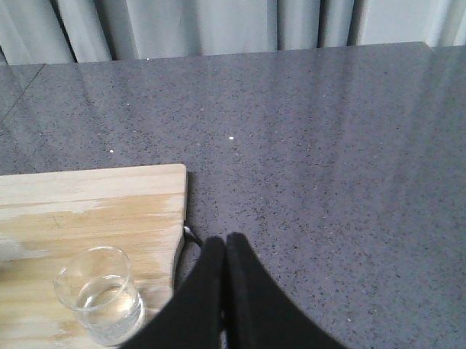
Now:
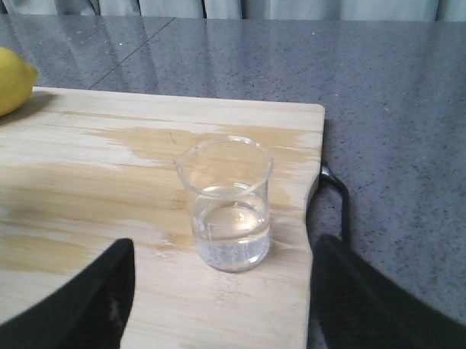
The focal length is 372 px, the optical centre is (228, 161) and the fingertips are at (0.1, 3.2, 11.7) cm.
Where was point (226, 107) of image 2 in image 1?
[102, 178]
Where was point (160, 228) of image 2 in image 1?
[55, 319]
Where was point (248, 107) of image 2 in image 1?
[121, 175]
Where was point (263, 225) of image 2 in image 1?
[135, 304]
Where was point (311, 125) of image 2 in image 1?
[175, 187]
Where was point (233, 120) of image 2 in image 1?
[110, 192]
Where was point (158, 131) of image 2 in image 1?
[42, 216]
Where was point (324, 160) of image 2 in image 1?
[189, 216]
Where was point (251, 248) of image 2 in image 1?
[129, 323]
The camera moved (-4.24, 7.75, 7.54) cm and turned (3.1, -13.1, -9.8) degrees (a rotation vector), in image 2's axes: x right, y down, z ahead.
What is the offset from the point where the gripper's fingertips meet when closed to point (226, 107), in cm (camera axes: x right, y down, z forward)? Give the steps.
In image 1: (102, 178)
Lens distortion: small
Corrected for the turn = (102, 178) rotated by (-3.1, 13.1, 9.8) degrees = (188, 183)
Shift in y = 183 - 107 = 76 px
Pixels from centre = 183 - 161 = 22 px
Depth = (focal length · move down - pixels from centre · move ahead) / shift = (372 · 7.75 - 22 · 7.54) / 76 = (2883 - 165.88) / 76 = 2717.12 / 76 = 35.8 cm
Right of the camera = (x - centre x) · depth / focal length = (226 - 228) · 35.8 / 372 = -0.2 cm
Down from the camera = (y - centre y) · depth / focal length = (107 - 161) · 35.8 / 372 = -5.2 cm
Offset = (right, down, depth) - fingertips = (-0.2, -5.2, 35.8) - (0.1, 3.2, 11.7) = (-0.3, -8.4, 24.1) cm
Would closing now pinch that exact spot? no
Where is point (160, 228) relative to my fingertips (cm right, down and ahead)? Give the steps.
In image 1: (55, 319)
Lens distortion: small
Corrected for the turn = (55, 319) rotated by (-3.1, 13.1, 9.8) degrees = (123, 306)
Shift in y = 306 - 228 = 78 px
Pixels from centre = 306 - 161 = 145 px
Depth = (focal length · move down - pixels from centre · move ahead) / shift = (372 · 7.75 - 145 · 7.54) / 78 = (2883 - 1093.3) / 78 = 1789.7 / 78 = 22.9 cm
Right of the camera = (x - centre x) · depth / focal length = (160 - 228) · 22.9 / 372 = -4.2 cm
Down from the camera = (y - centre y) · depth / focal length = (228 - 161) · 22.9 / 372 = 4.1 cm
Offset = (right, down, depth) - fingertips = (-4.2, 4.1, 22.9) - (0.1, 3.2, 11.7) = (-4.3, 0.9, 11.2) cm
Would closing now pinch that exact spot? no
